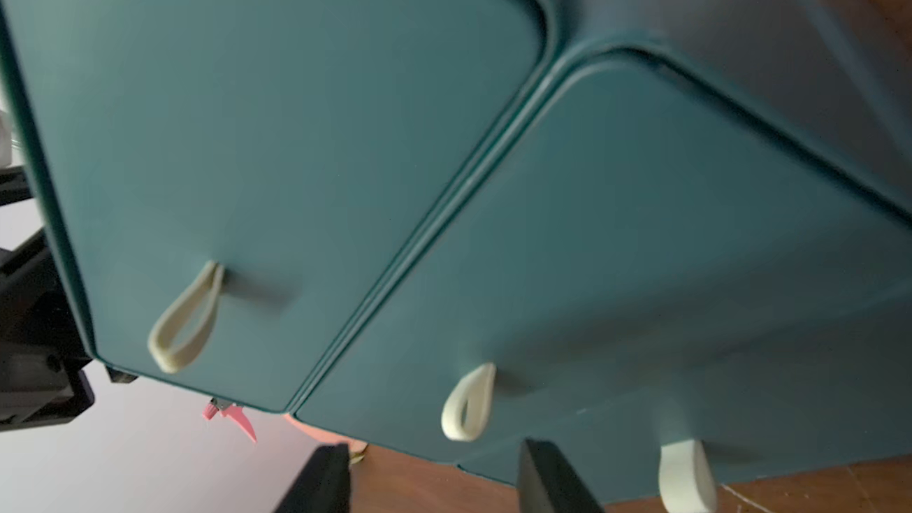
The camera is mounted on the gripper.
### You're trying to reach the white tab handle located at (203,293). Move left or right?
Left

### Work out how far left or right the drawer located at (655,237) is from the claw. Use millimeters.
39 millimeters to the right

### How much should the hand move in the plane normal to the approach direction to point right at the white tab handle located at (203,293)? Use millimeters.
47 millimeters to the left / 24 millimeters up

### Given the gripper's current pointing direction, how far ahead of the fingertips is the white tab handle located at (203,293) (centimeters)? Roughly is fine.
About 2 centimeters

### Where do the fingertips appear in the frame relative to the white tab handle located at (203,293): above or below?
Below

